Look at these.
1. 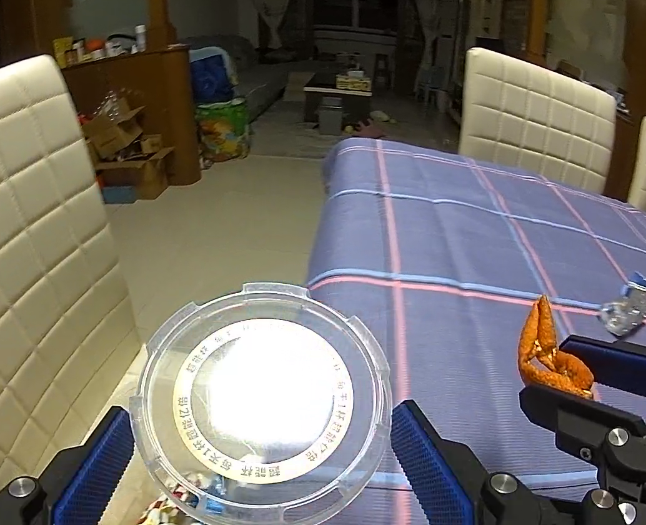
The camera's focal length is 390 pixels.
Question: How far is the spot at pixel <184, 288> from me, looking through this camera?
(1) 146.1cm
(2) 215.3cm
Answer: (1)

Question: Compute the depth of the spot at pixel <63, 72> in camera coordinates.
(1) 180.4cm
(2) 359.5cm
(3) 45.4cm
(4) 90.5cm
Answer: (1)

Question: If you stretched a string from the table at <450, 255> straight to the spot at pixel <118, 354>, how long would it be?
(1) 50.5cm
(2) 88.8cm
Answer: (1)

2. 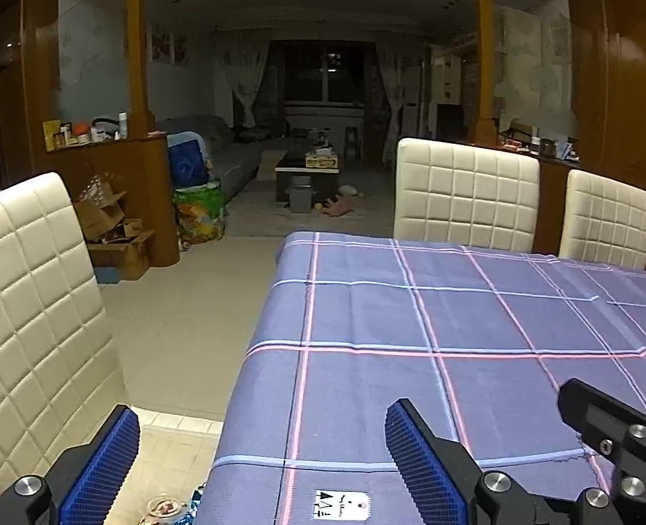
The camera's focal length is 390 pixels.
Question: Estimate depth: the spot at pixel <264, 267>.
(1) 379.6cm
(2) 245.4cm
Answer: (2)

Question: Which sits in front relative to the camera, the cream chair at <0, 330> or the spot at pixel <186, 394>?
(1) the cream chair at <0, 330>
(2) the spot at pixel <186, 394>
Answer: (1)

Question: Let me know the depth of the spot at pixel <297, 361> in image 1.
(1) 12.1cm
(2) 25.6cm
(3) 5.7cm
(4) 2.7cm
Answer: (1)

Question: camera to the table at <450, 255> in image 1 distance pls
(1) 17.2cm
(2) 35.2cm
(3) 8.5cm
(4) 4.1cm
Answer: (2)

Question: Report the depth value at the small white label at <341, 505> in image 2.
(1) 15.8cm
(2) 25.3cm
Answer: (2)

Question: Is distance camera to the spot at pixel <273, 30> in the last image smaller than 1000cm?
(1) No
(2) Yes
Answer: (2)

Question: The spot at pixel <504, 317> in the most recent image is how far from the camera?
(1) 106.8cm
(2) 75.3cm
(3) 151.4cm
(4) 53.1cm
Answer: (4)

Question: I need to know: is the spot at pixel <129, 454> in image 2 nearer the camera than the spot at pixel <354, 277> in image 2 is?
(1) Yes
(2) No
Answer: (1)

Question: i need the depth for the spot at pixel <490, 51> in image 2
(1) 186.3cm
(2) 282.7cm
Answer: (1)

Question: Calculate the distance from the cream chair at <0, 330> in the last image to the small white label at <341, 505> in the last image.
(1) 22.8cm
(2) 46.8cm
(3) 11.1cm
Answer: (2)

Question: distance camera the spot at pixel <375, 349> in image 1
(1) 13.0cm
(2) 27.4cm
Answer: (1)

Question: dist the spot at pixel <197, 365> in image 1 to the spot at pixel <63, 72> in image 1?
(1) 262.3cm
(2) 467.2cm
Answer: (1)

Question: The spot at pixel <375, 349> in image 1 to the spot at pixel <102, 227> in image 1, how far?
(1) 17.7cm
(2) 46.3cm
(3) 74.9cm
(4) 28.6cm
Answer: (2)

